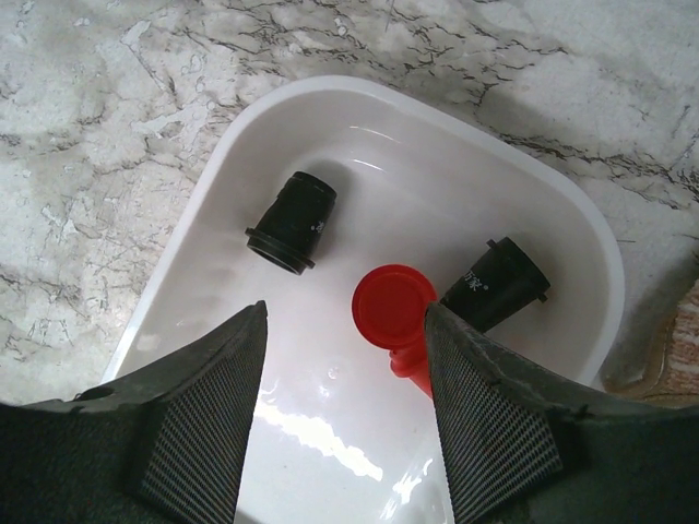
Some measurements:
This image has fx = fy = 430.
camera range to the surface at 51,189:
241mm.
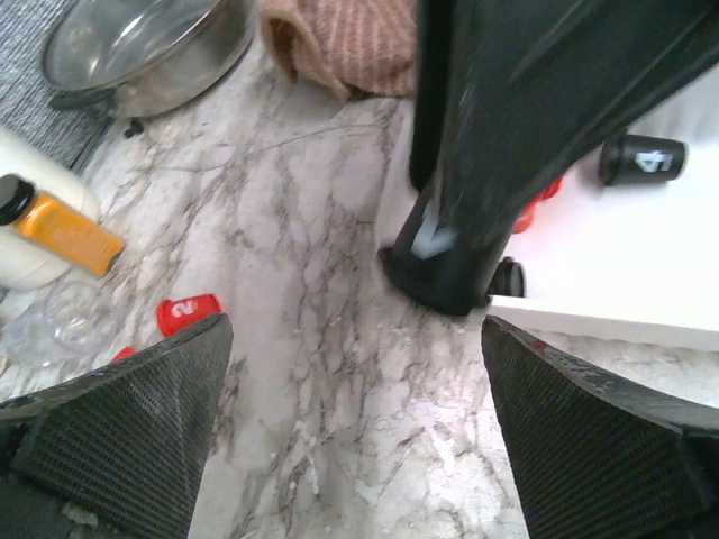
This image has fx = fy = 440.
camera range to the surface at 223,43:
468mm.
